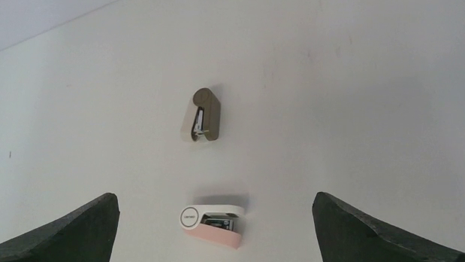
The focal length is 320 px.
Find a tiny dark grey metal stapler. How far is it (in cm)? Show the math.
Pixel: (201, 120)
Opposite edges: (199, 138), (203, 88)
Size in pixels = √((203 − 199)² + (138 − 88)²) = 50 px
Real size ≈ 6.2 cm
Depth = focal length × real size / size in pixels = 320 × 6.2 / 50 = 39.7 cm
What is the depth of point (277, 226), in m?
0.317
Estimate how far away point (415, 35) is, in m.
0.341
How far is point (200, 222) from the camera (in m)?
0.325
